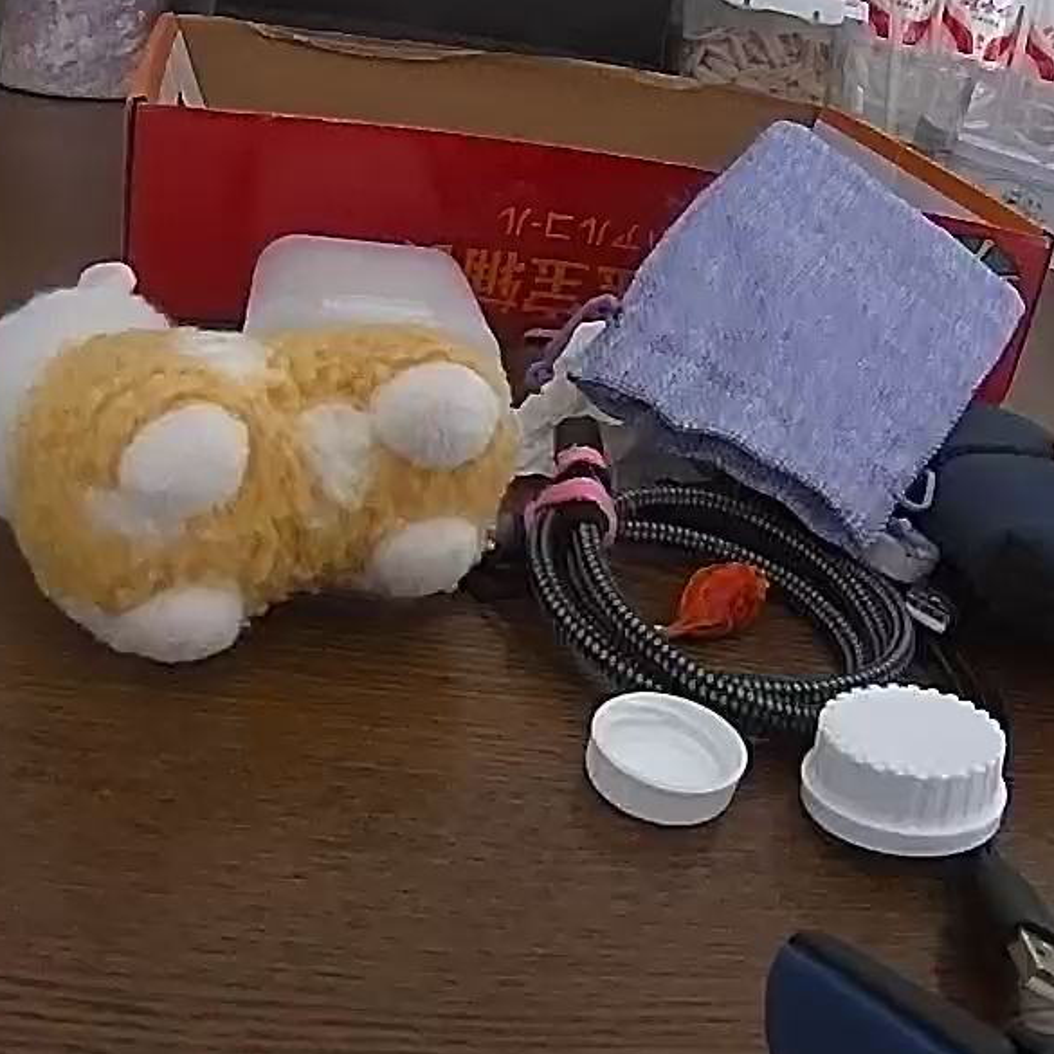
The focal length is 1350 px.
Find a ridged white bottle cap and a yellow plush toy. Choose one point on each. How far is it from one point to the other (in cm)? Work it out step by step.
Ridged white bottle cap: pixel (907, 768), depth ≈ 23.2 cm
Yellow plush toy: pixel (175, 483), depth ≈ 23.9 cm
Gap in the image plane ≈ 14.3 cm
Depth gap = 23.9 - 23.2 = 0.7 cm
Total distance = √(gap in the image plane² + depth gap²) = √(14.3² + 0.7²) = 14.3 cm
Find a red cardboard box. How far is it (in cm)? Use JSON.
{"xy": [546, 173], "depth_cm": 41.1}
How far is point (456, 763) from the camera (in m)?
0.254
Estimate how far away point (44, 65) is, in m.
0.743
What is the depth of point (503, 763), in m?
0.256
